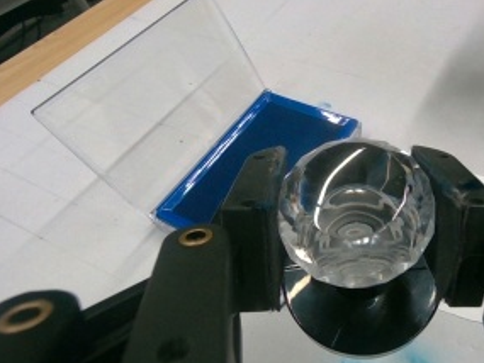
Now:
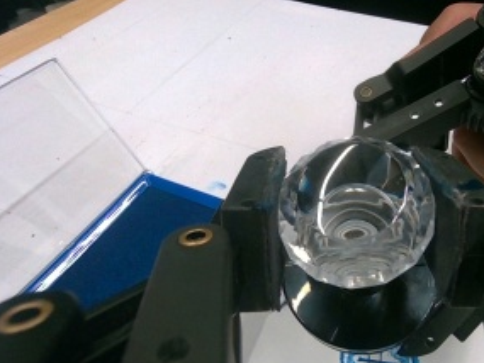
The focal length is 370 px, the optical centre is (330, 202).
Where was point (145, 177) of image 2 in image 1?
[265, 94]
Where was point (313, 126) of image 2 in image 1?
[406, 55]
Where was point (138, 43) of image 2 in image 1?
out of view
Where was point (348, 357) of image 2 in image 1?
hidden
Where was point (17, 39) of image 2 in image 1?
out of view
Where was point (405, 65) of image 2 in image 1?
out of view
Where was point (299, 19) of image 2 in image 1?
out of view
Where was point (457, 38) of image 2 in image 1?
out of view
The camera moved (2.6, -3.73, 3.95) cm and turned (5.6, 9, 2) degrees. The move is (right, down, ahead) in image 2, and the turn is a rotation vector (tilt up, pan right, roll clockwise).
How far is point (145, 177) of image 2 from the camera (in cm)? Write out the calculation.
Same point in image 1: (265, 94)
Lens distortion: small
Without the rotation = (265, 94) rotated by (-5.6, -9, -2) degrees = (202, 132)
Parallax in x = 202 - 145 = 57 px
Pixels from centre = 202 - 330 = -128 px
Depth = (focal length * move right - pixels from centre * move ahead) / parallax = (370 * 2.6 - (-128) * 3.95) / 57 = (962 - (-505.6)) / 57 = 1467.6 / 57 = 25.7 cm
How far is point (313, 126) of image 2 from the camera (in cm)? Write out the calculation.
Same point in image 1: (406, 55)
Lens distortion: small
Without the rotation = (406, 55) rotated by (-5.6, -9, -2) degrees = (341, 96)
Parallax in y = 96 - 126 = -30 px
Pixels from centre = 96 - 202 = -106 px
Depth = (focal length * move down - pixels from centre * move ahead) / parallax = (370 * (-3.73) - (-106) * 3.95) / (-30) = (-1380.1 - (-418.7)) / (-30) = -961.4 / (-30) = 32.0 cm
